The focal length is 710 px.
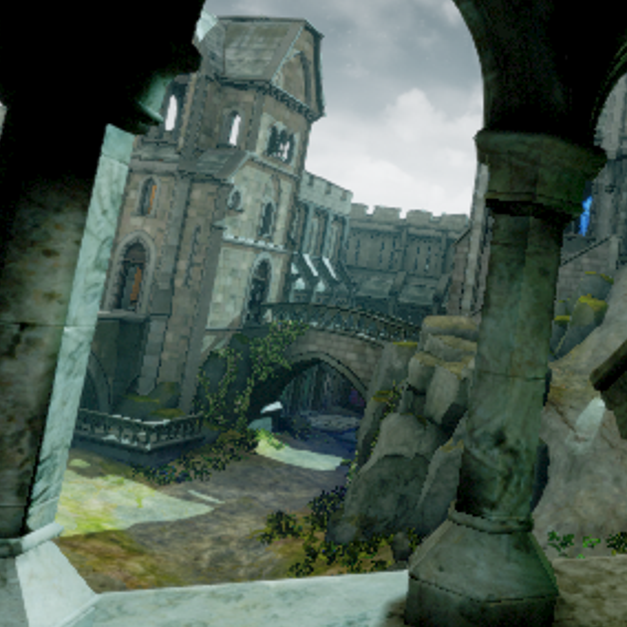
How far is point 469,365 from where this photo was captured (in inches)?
938

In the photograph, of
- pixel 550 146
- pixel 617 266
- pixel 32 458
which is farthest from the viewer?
pixel 617 266

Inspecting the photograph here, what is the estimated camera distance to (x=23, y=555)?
1841 millimetres

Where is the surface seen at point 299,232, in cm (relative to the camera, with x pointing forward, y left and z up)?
(5005, 76, 575)

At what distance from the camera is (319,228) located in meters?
52.6

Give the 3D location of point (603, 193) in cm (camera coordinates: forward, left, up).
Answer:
(3466, -1524, 624)

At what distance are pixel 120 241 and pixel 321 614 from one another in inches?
1527

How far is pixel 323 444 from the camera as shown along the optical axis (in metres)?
44.3

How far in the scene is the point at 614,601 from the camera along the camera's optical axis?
251 cm

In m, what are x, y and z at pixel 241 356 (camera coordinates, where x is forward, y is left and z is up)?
(39.42, 3.40, -2.01)

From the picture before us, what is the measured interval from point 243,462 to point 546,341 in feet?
113

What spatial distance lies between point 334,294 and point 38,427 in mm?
51308

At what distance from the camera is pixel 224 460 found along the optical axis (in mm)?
35559

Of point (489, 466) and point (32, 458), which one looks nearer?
point (32, 458)

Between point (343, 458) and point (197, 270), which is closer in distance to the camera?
point (197, 270)

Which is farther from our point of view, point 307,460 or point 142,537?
point 307,460

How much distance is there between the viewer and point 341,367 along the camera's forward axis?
37.8m

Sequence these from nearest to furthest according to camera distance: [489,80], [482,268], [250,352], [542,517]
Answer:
[489,80] → [542,517] → [482,268] → [250,352]

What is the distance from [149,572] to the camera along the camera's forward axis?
23140 millimetres

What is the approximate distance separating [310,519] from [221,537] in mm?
3076

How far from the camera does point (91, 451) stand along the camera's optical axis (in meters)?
34.0

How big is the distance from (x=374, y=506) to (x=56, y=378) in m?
25.0

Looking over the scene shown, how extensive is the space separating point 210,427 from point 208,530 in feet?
32.3
